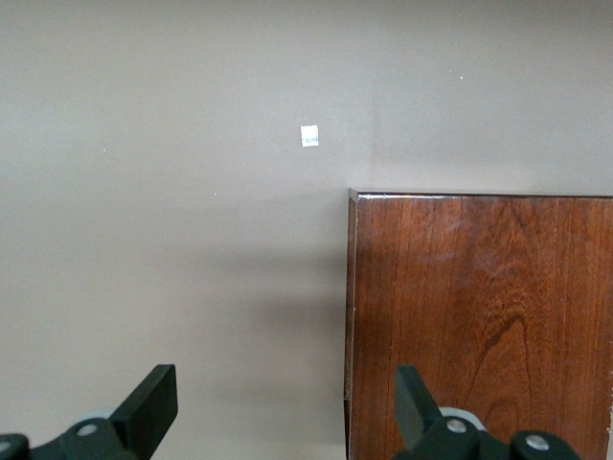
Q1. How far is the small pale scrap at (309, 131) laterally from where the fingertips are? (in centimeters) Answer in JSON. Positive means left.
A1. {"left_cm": -1.0}

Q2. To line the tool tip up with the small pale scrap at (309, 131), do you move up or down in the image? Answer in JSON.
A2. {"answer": "up"}

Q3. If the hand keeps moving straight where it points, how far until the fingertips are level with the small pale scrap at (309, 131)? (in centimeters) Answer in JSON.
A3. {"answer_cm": 40.2}

